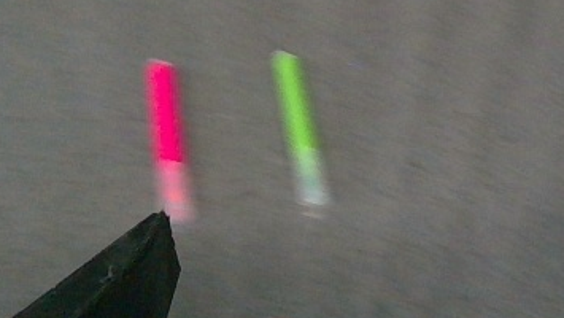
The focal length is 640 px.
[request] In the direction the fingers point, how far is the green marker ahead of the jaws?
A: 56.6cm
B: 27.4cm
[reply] B
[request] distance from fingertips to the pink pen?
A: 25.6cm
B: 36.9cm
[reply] B
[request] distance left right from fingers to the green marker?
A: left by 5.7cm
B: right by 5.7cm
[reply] A
